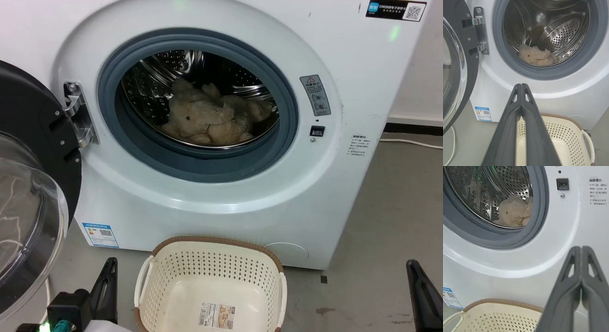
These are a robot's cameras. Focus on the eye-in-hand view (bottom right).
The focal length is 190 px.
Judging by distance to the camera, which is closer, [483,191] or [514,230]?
[514,230]

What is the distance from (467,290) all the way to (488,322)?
0.407 ft

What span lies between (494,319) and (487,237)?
0.270m

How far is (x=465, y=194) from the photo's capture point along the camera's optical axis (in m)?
0.618

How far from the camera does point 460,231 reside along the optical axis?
21.93 inches

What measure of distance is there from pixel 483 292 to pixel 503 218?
0.789ft

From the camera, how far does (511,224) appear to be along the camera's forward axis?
0.655 meters

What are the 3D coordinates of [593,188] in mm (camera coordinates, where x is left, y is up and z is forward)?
(-110, 102, 301)

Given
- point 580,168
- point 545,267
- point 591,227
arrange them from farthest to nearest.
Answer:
point 545,267, point 591,227, point 580,168

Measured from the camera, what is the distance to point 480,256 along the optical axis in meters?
0.578

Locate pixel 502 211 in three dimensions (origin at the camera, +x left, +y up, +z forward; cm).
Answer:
(7.4, 12.5, 67.1)

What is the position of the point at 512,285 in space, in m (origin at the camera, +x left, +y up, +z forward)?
(0.033, -0.099, 0.558)

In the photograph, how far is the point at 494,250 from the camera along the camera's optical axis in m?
0.540

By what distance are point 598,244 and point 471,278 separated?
1.343 feet

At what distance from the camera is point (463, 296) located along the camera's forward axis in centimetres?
71.6

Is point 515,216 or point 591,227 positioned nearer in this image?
point 591,227

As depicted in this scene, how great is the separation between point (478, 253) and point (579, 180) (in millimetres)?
365

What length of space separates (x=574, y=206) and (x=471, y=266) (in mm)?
365

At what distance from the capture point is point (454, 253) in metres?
0.614

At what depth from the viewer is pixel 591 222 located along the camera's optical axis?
338 millimetres

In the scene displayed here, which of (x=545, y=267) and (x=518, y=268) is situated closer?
(x=545, y=267)

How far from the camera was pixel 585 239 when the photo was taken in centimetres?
36.6

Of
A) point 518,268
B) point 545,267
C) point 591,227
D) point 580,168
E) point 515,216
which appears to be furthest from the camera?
point 515,216
